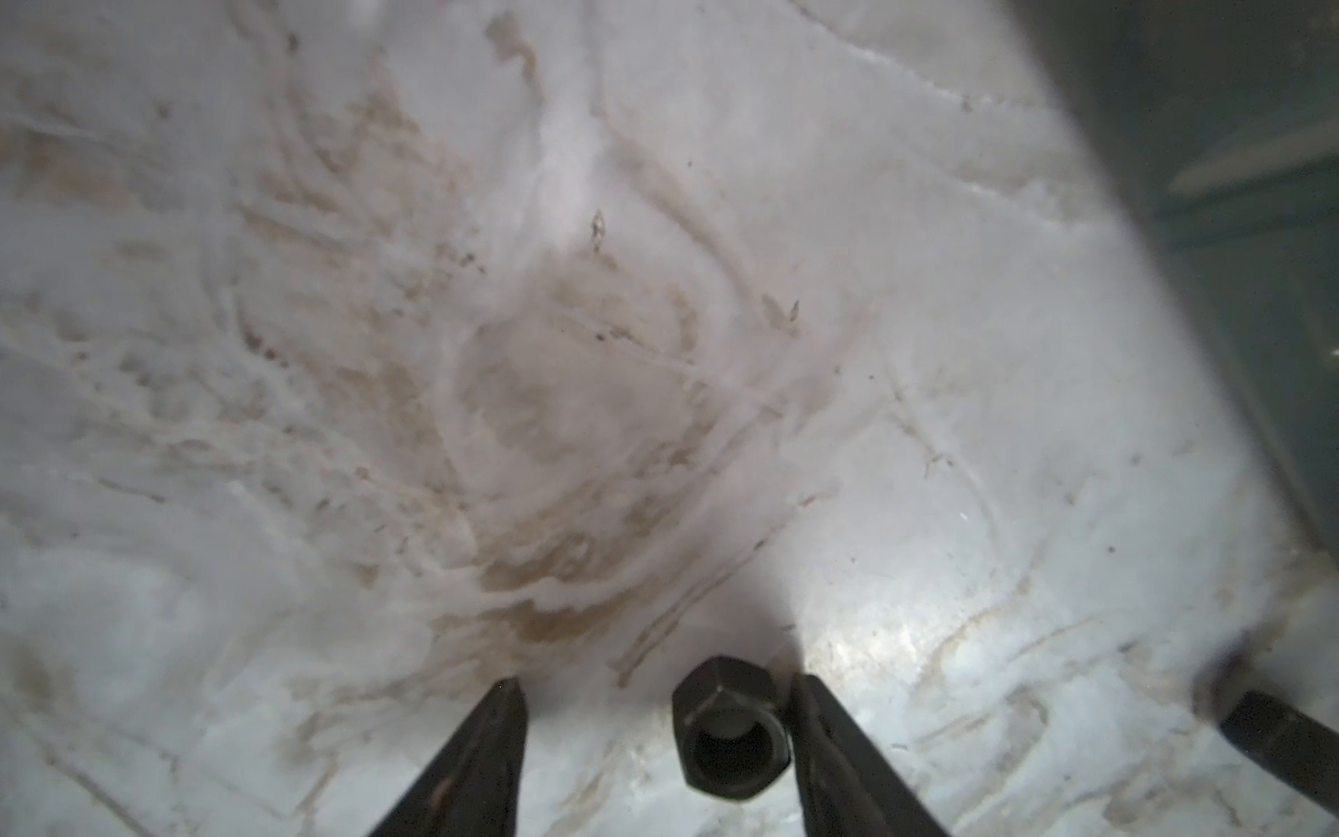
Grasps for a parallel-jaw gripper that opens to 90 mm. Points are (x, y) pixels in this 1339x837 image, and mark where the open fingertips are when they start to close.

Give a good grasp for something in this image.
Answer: [[621, 731], [833, 697]]

